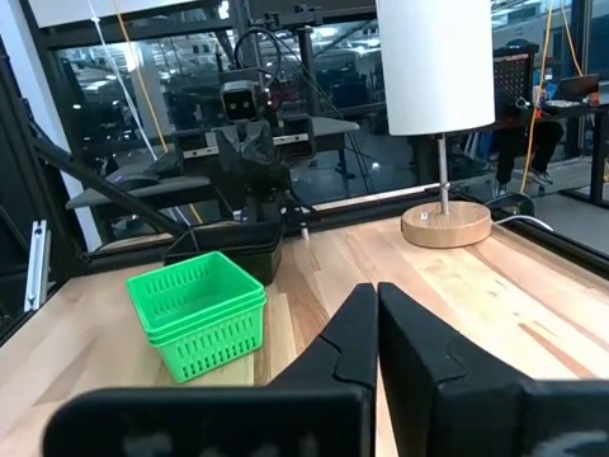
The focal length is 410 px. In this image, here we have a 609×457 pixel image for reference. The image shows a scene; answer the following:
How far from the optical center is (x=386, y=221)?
0.753m

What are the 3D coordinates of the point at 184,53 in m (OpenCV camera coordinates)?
(-0.972, -1.429, 3.439)

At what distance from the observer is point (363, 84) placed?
11.436 feet

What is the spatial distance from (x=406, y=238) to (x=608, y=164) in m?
3.873

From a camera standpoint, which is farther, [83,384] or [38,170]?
[38,170]

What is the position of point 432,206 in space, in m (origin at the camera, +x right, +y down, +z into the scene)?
(0.219, -0.038, 0.687)

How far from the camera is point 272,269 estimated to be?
574 millimetres

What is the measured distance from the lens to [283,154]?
2.012 ft

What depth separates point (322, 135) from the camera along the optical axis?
1127 mm

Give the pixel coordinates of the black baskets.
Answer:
[236,248]

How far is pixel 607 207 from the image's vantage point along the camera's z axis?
270.6 cm

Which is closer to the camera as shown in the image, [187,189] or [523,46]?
[187,189]

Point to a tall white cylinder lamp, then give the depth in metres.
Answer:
(435,76), 0.528 metres

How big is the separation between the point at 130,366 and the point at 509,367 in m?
0.465

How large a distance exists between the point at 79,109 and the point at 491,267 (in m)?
3.721

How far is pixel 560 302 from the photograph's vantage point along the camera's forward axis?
1.373 feet

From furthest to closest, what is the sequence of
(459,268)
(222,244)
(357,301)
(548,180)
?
(548,180) > (222,244) > (459,268) > (357,301)

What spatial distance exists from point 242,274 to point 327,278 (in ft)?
0.501

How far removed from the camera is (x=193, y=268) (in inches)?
20.54
